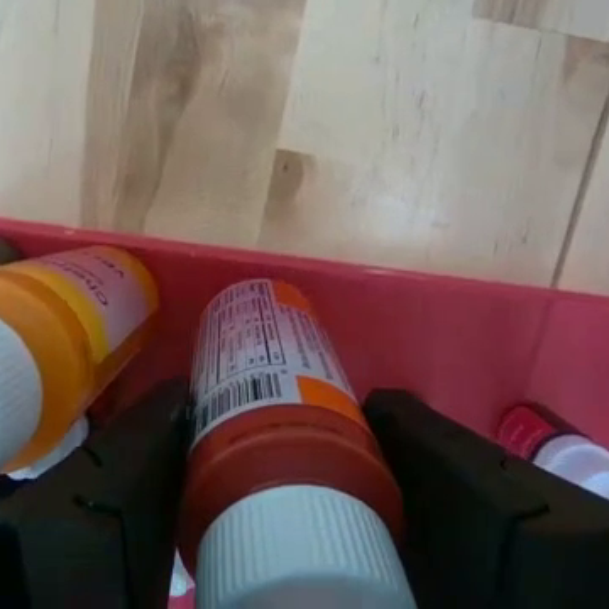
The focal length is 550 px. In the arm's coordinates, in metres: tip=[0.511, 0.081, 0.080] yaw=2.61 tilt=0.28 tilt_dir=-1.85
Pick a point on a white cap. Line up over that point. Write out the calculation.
White cap: pixel (296, 547)
Where the gripper would land: (282, 405)
Offset right in the image: about 0.002 m
Offset up in the image: about -0.005 m
Image right, in the arm's axes = (cos(yaw), sin(yaw)) = (cos(2.61), sin(2.61)) = (-0.862, 0.507)
Image up, in the arm's axes = (-sin(yaw), cos(yaw)) = (-0.507, -0.862)
Move = offset right * image right + offset up * image up = 0.002 * (-0.862, 0.507) + (-0.005) * (-0.507, -0.862) = (0.001, 0.005) m
Target = tip + move = (0.511, 0.081) + (0.001, 0.005) = (0.512, 0.086) m
Length of the move = sqrt(0.001^2 + 0.005^2) = 0.005 m
Lined up before moving (within 0.02 m)? 0.005 < 0.02, so yes
